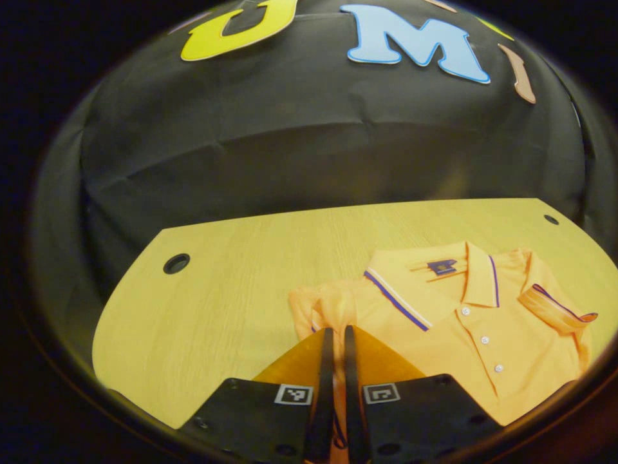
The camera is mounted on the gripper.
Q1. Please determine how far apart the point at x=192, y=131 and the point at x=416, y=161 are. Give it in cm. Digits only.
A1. 53.0

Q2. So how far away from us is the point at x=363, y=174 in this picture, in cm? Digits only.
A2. 42.6

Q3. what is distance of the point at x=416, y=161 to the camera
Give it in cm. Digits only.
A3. 39.5

